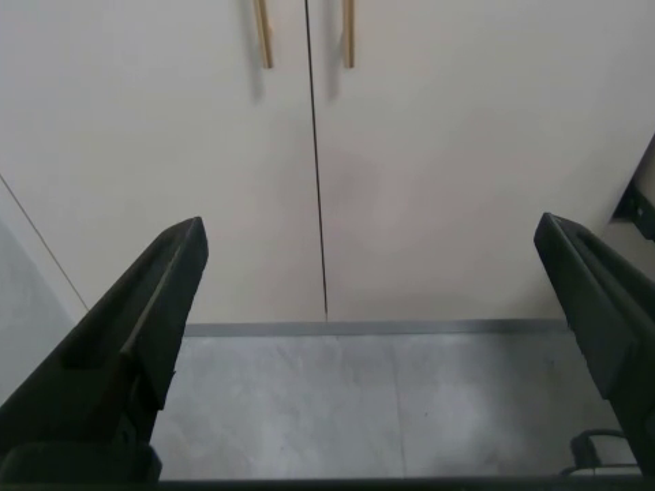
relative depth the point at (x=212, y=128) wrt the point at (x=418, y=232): -11 centimetres
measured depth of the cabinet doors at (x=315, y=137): 51 centimetres
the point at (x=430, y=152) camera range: 52 centimetres
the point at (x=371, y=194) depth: 57 centimetres
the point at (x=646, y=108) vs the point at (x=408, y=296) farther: the point at (x=408, y=296)
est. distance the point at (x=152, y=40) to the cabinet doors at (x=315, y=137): 19 centimetres
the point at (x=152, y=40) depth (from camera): 43 centimetres
